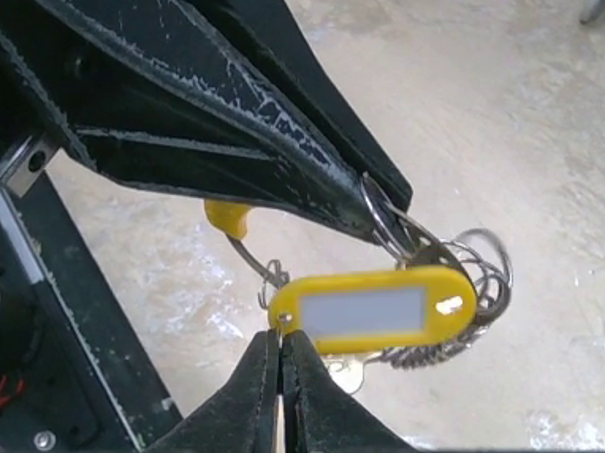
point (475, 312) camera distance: 15.9 centimetres.
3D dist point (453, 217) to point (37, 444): 32.3 centimetres.
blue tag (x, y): Blue tag not visible.
